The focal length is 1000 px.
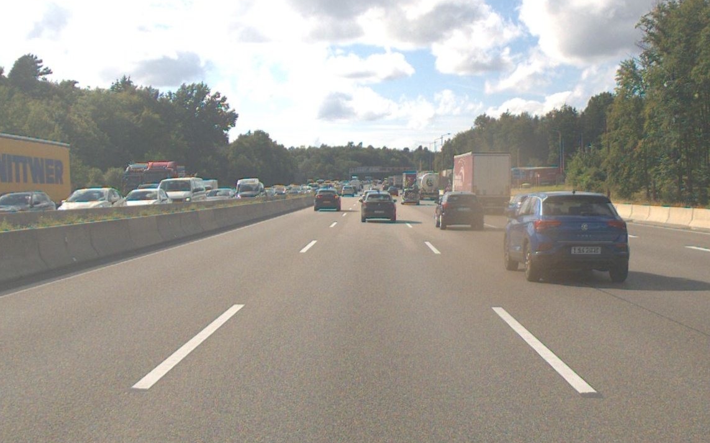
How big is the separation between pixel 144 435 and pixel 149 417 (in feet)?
1.75

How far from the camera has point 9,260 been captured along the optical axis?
17346 millimetres

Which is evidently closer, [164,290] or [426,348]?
[426,348]

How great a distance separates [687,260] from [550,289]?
808cm

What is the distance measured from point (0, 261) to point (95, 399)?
33.3 feet

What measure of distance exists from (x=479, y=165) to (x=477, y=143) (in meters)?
1.38

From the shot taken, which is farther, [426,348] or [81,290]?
[81,290]

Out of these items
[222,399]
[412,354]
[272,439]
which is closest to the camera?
[272,439]

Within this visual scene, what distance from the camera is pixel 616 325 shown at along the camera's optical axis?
452 inches

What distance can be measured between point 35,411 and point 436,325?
5.60 metres

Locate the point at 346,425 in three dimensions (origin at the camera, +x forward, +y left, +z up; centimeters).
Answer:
(667, 6, -128)

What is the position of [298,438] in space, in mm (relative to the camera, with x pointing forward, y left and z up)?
(6320, 350, -1288)

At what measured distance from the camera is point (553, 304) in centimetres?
1387

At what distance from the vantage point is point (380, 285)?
1672 centimetres

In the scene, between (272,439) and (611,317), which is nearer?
(272,439)

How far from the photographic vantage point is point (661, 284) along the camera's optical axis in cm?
1693

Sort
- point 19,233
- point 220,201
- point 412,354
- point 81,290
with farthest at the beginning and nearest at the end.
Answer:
1. point 220,201
2. point 19,233
3. point 81,290
4. point 412,354

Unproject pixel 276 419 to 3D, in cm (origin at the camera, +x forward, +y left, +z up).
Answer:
(683, 53, -128)

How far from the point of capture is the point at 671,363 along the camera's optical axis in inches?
358

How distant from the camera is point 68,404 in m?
7.36

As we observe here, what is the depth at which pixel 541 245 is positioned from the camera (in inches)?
663

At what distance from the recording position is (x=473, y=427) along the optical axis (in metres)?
6.65

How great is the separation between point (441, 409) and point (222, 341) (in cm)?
371
